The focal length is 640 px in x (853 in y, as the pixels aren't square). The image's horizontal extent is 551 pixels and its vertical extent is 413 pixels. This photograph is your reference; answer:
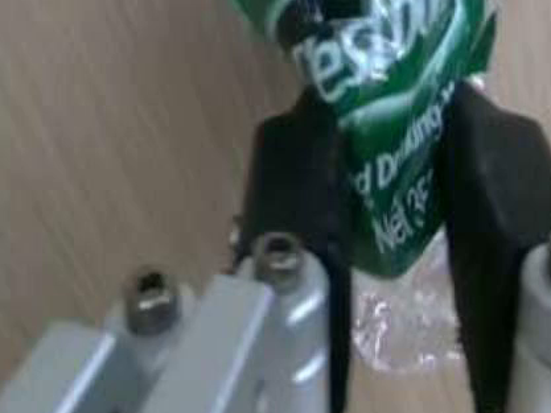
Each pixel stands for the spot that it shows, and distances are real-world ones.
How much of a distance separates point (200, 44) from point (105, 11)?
23 millimetres

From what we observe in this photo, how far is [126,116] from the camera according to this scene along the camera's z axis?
15.6cm

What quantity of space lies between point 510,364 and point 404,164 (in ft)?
0.107

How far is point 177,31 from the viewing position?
15.8cm

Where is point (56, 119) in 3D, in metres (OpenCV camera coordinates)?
(-0.050, -0.015, 0.151)

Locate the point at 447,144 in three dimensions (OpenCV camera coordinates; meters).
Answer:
(0.031, -0.008, 0.114)

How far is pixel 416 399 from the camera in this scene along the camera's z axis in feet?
0.600

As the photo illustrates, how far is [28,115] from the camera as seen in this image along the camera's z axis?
149 millimetres

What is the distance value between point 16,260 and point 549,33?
159 millimetres

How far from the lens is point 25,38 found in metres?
0.148

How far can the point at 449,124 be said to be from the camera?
11.4 centimetres

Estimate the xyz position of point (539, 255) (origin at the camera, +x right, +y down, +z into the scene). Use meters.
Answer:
(0.037, 0.005, 0.089)

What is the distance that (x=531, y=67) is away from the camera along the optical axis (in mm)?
192

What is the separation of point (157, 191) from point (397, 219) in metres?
0.065

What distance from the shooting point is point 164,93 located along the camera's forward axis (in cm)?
15.8

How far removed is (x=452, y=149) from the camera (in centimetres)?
11.1
